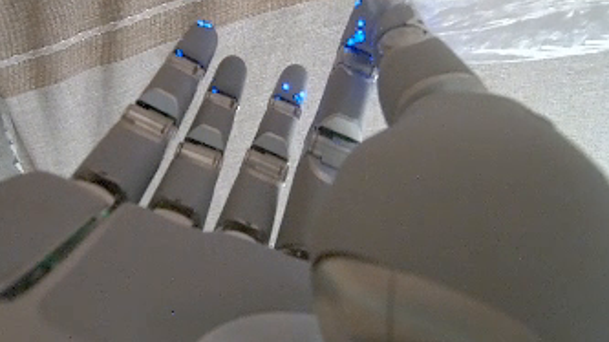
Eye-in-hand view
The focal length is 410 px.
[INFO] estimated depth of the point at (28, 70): 63.6 centimeters.
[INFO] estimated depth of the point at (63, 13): 60.7 centimeters.
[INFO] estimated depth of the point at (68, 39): 62.6 centimeters.
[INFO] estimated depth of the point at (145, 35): 64.8 centimeters.
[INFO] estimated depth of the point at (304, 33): 69.0 centimeters.
